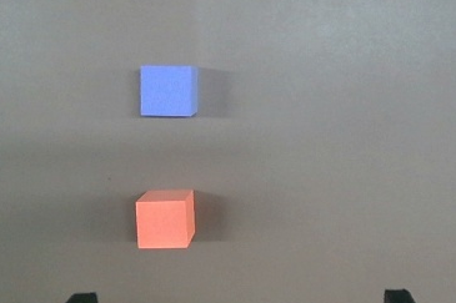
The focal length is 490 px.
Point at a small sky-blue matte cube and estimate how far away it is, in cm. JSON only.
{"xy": [169, 87], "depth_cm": 57.1}
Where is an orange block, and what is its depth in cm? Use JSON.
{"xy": [164, 212], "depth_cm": 59.2}
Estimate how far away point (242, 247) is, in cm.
66.1
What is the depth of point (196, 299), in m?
0.670
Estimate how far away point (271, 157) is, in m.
0.646
